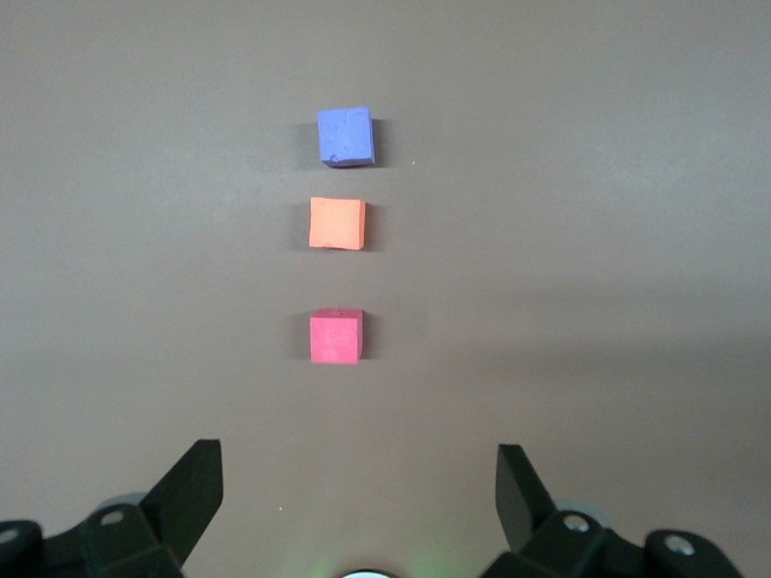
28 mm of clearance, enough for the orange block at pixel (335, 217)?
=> No
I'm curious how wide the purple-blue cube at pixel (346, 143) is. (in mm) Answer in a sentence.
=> It measures about 62 mm.
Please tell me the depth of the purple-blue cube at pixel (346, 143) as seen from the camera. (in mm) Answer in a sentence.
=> It's roughly 549 mm from the lens.
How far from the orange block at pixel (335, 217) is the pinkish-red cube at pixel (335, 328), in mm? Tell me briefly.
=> Best guess: 136 mm.
